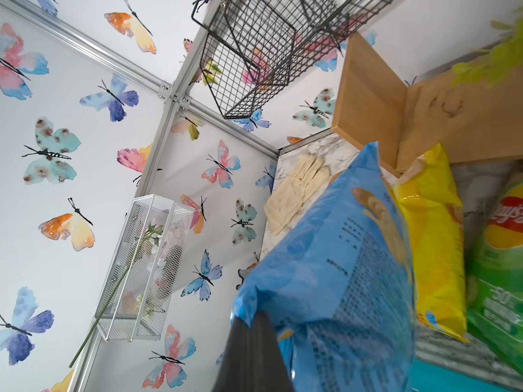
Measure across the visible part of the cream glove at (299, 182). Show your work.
Real size ≈ 24.0 cm
Edge pixels: (267, 218), (322, 158)
Size in pixels = sqrt((322 - 267)^2 + (218 - 158)^2) = 81 px
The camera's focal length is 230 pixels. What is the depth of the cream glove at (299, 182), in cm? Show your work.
Depth = focal length * real size / size in pixels = 230 * 24.0 / 81 = 68.1 cm
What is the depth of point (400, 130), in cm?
37.3
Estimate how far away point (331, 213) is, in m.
0.117
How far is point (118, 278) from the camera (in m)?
0.520
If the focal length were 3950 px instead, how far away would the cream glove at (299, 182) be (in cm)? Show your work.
Depth = focal length * real size / size in pixels = 3950 * 24.0 / 81 = 1170.4 cm
